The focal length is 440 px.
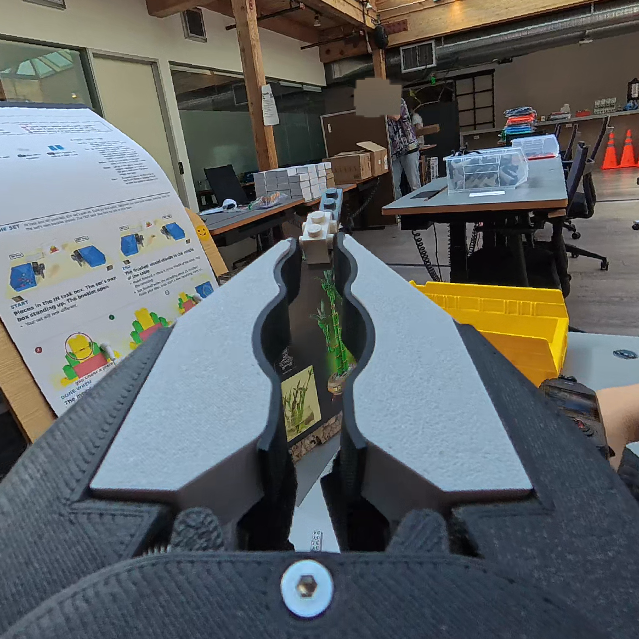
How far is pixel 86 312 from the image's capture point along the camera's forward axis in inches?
19.47

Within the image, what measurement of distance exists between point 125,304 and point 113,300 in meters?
0.016

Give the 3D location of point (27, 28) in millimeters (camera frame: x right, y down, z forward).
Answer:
(-2629, -2636, 3745)

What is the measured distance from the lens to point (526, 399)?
3.14 inches

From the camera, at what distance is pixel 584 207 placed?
115.94 inches

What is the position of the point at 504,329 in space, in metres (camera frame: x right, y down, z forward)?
(0.354, 0.012, 0.847)

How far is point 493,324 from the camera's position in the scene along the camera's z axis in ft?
2.805

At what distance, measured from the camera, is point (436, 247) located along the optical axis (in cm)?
408.6

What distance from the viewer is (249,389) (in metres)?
0.082

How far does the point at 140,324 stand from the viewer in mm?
546

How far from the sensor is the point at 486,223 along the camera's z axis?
76.83 inches

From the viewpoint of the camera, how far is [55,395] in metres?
0.451

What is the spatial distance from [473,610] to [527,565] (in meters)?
0.012

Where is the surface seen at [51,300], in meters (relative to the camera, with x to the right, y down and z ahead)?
(-0.283, -0.024, 0.467)
